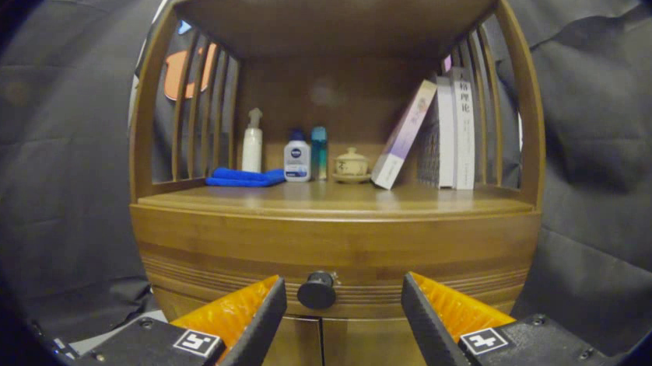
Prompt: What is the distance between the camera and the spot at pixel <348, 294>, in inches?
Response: 10 in

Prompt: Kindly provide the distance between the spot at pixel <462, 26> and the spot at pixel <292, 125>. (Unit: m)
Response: 0.51 m

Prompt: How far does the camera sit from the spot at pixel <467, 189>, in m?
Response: 0.41 m

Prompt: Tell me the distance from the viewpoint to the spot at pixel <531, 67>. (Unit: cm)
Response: 21 cm

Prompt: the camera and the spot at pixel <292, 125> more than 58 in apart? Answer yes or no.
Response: No

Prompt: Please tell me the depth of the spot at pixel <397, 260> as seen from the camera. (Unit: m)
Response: 0.25 m

